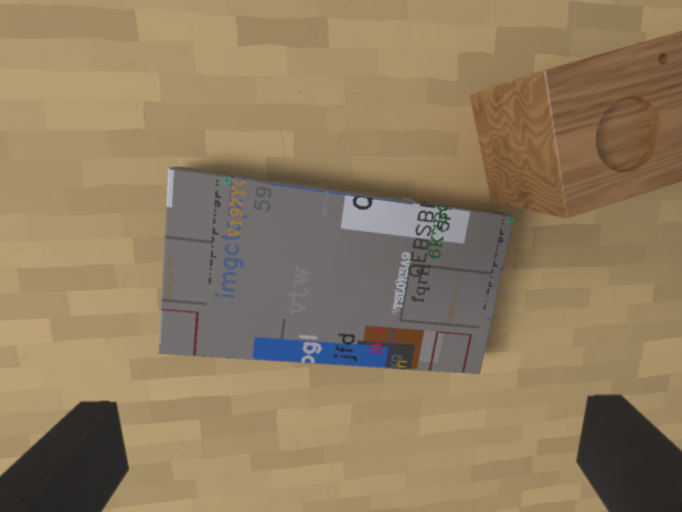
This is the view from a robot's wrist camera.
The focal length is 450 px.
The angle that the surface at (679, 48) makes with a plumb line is 90°.
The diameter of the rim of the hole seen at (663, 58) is 0.4 cm.
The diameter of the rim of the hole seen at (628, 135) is 2.9 cm.
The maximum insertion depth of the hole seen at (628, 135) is 0.6 cm.
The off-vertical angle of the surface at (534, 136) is 0°.
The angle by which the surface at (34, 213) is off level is 0°.
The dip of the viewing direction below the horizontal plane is 76°.
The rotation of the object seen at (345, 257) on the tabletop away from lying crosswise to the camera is 8°.
